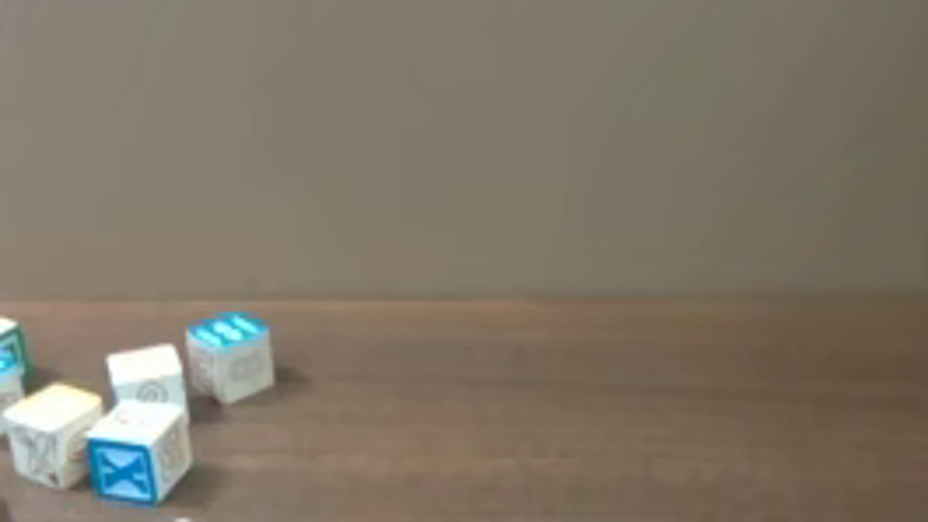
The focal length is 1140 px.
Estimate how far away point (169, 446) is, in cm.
46.3
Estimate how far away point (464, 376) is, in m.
0.55
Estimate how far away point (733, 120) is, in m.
0.60
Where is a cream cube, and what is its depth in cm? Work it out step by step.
Location: (54, 422)
Opposite edges: (36, 482), (59, 387)
Span in pixels = √((59 − 36)² + (482 − 387)²) = 98 px
True span ≈ 4.1 cm
Distance = focal length × true span ÷ span in pixels = 1140 × 4.1 ÷ 98 = 47.7 cm
